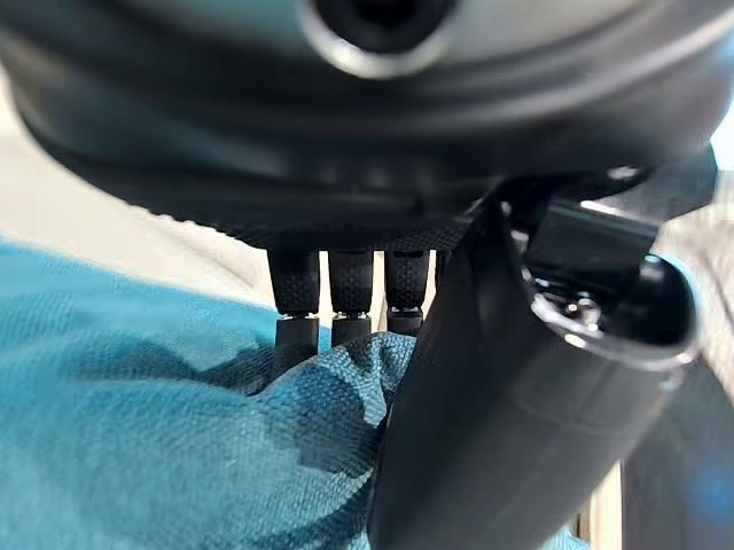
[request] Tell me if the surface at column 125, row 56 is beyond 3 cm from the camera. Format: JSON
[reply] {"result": true}
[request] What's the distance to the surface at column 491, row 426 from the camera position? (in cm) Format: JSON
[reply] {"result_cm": 6.4}
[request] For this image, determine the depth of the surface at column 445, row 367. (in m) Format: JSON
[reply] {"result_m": 0.070}
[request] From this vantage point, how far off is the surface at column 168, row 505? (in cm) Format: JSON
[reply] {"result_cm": 8.8}
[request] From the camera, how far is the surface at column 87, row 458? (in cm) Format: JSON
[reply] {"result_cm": 10.0}
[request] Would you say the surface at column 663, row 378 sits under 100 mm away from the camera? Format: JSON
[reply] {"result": true}
